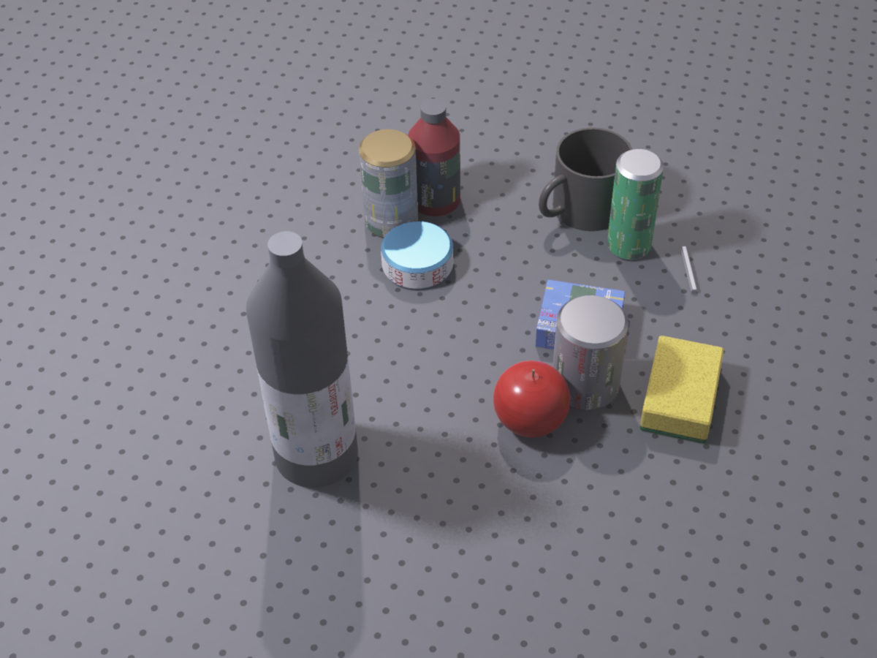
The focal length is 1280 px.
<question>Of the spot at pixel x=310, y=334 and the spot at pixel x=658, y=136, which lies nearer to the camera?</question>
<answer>The spot at pixel x=310, y=334</answer>
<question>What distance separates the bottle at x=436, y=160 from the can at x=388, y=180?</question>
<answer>0.07 m</answer>
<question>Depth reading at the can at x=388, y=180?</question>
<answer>1.48 m</answer>
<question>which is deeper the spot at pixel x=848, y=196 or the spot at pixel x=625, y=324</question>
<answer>The spot at pixel x=848, y=196</answer>
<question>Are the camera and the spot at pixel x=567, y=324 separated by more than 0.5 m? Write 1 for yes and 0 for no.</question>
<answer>1</answer>
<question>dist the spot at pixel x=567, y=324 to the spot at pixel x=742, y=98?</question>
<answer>0.58 m</answer>
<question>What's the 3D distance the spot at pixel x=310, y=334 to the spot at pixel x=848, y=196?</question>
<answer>0.79 m</answer>
